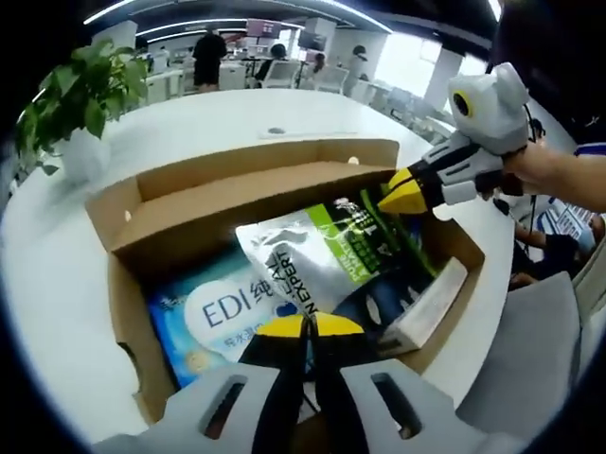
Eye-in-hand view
Looking at this photo, what's the depth of the surface at 165,118, in m? Digits only.
0.434

Camera-to-surface at 320,300 range, in m? Digits only.
0.128

How far does the camera sit from the surface at 447,237, in m? Digits only.
0.184

From this vantage point, how far off is the surface at 478,238, in m? Digits only.
0.324

